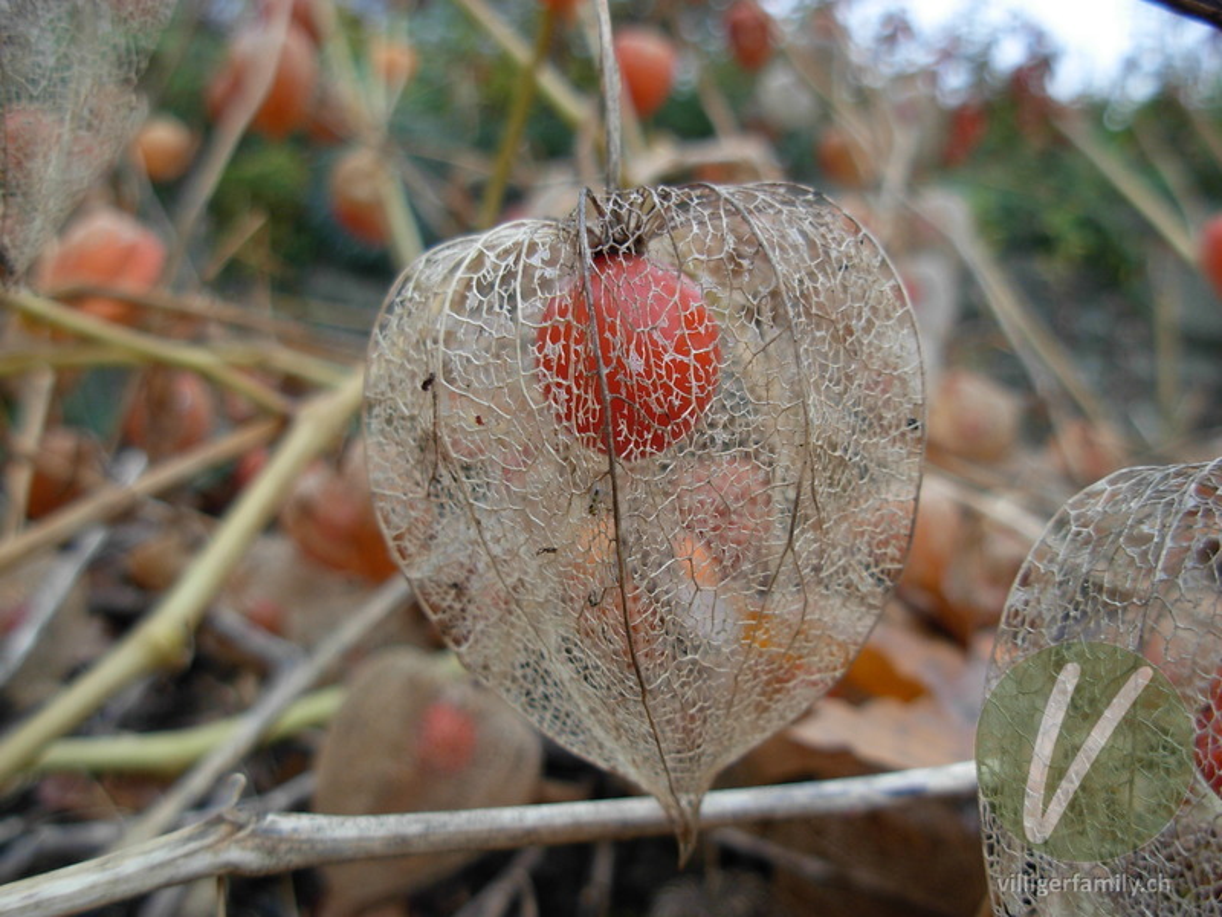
1. Tell me the distance from the viewpoint to the red berry at pixel (630,356). [cm]
about 9.0 centimeters
2. Estimate how far from the lens the translucent husk at pixel (683,506) is. [cm]
about 8.9 centimeters
3. Determine the distance from the translucent husk at pixel (683,506) to the red berry at pixel (630,356). [cm]
about 1.1 centimeters
